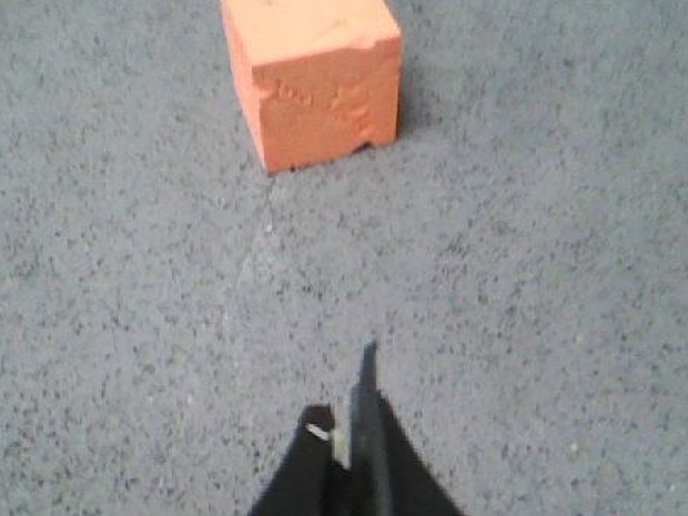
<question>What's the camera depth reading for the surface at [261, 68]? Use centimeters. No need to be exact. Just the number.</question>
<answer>29</answer>
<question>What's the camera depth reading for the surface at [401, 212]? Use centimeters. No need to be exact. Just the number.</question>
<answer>32</answer>
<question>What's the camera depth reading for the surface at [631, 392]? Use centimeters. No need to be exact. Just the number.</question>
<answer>27</answer>
